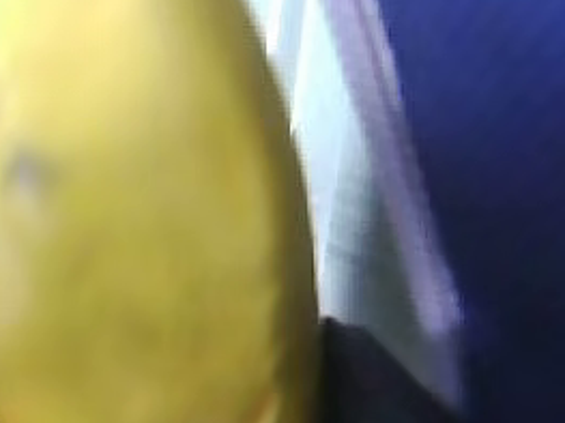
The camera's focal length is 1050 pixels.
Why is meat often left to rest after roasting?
Resting helps the meat keep more of its juices when it is sliced.
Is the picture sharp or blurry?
Very blurry and low in detail.
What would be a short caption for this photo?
Blurry close-up from a gripper camera
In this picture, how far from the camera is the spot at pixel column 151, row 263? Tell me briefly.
8.5 cm from the camera.
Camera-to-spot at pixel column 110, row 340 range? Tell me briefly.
Around 8.6 cm.
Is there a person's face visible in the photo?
No, there isn't.
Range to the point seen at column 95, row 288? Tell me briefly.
Roughly 8.5 cm.
